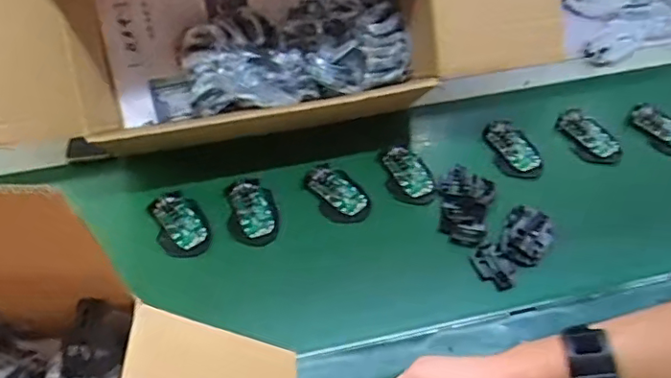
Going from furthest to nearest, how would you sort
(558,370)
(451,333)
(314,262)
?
(314,262)
(451,333)
(558,370)

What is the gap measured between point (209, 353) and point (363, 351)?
25.4 cm

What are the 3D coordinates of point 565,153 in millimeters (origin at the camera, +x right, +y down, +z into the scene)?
(356, -56, 877)

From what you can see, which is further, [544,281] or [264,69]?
[264,69]

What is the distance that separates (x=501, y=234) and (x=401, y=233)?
0.460 ft

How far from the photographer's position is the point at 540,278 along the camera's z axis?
76.0 cm

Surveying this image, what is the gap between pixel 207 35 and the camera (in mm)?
880

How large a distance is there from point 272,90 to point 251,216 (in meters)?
0.185

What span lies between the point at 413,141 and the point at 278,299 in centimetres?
33.8

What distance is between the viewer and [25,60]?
2.235 ft

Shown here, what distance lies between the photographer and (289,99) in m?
0.816

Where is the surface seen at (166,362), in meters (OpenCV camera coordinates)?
(-0.148, 0.152, 0.495)

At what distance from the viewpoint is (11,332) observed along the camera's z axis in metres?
0.526

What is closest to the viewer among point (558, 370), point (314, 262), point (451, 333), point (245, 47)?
point (558, 370)

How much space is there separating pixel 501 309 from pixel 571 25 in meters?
0.563

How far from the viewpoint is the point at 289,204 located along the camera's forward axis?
83.9 cm

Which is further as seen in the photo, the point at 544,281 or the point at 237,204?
the point at 237,204

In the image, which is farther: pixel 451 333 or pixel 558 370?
pixel 451 333

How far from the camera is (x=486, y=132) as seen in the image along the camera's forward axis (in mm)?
903

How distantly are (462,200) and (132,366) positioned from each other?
0.522 m

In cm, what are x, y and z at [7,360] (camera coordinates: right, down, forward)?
(-29.2, 15.2, 50.2)

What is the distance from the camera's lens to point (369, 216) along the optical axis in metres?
0.830

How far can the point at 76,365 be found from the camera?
0.499m
